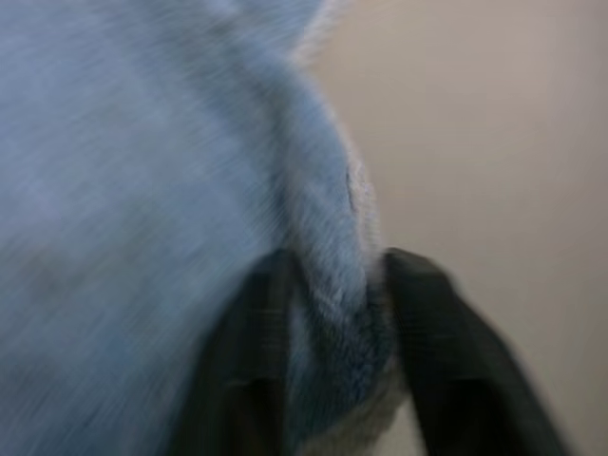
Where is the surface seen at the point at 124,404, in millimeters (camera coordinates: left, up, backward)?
(37, -37, -77)

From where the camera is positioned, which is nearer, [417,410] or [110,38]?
[417,410]

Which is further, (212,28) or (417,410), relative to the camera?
(212,28)

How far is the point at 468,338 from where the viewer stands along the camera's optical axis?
6.7cm

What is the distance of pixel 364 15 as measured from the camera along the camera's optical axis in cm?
14.6

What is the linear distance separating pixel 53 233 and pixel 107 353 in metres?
0.031

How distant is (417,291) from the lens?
75 mm

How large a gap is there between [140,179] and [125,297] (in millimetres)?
31

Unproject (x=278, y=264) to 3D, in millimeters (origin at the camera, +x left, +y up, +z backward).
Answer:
(6, -8, -84)

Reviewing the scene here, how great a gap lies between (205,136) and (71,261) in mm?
47

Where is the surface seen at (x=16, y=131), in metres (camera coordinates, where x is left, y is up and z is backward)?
(0.074, 0.025, -0.095)

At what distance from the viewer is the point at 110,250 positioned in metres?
0.088

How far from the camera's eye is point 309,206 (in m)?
0.092

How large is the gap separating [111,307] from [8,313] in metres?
0.021

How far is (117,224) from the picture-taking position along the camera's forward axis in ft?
0.296

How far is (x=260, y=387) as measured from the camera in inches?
2.42

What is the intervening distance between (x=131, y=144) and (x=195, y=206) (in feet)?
0.082

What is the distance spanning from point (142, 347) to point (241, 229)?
35 millimetres

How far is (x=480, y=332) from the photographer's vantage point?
0.226ft

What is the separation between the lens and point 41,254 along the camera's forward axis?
8.4 cm

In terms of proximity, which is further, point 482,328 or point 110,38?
point 110,38
